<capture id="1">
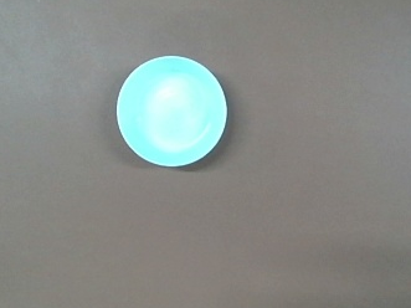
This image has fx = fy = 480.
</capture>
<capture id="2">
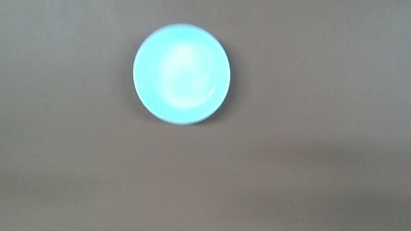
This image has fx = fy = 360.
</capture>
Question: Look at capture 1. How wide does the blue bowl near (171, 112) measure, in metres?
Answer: about 0.125 m

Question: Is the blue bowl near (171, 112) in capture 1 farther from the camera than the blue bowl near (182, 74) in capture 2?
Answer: yes

